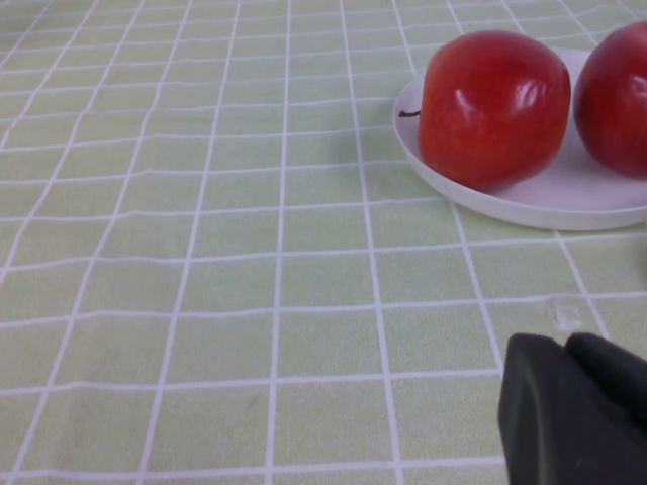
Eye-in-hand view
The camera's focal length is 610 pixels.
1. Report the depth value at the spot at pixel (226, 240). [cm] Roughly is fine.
about 33 centimeters
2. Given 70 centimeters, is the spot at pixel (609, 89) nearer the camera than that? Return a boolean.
true
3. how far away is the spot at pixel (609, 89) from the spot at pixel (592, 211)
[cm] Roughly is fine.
about 7 centimeters
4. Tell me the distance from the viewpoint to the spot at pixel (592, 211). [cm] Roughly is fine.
about 30 centimeters
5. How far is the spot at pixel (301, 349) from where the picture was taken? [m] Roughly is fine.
about 0.27 meters
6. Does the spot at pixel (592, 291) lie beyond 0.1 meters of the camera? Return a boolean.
true
